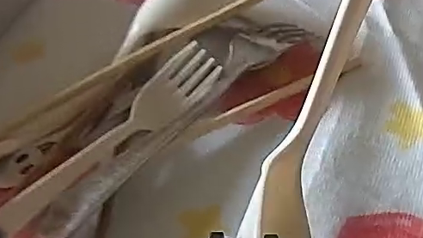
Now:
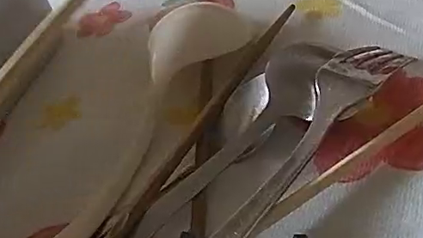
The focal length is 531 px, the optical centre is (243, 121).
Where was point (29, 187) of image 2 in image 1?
out of view
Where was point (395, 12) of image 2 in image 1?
out of view
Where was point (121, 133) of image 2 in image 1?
[75, 71]
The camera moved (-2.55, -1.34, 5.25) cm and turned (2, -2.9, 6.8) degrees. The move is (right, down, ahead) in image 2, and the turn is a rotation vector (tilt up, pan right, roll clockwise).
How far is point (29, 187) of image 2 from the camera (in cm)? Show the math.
In image 1: out of view, so can't triangulate
Estimated depth ≈ 22.5 cm
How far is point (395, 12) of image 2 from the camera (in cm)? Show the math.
In image 1: out of view, so can't triangulate
Estimated depth ≈ 25.6 cm
